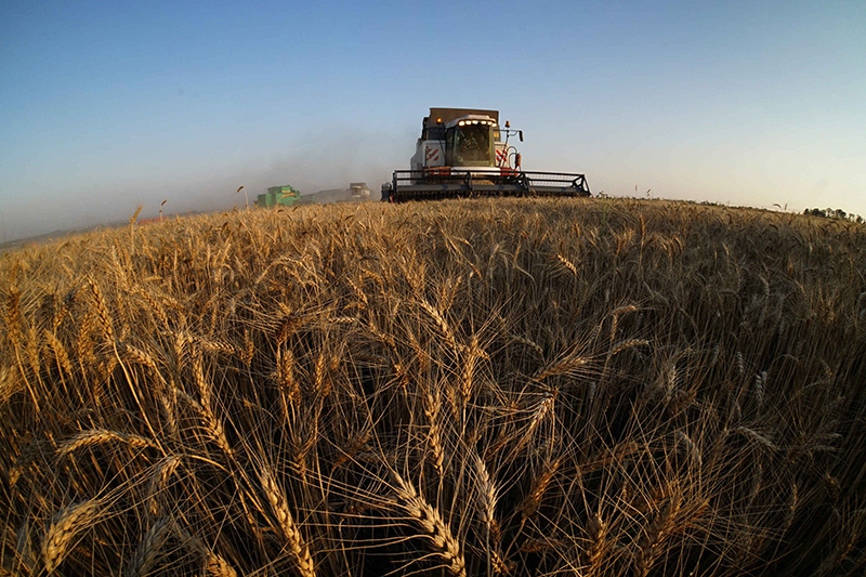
1. How far away from the viewer does the wheat ear seen at (x=287, y=523) sit (centimetres)? Answer in JSON.
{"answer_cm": 27.6}
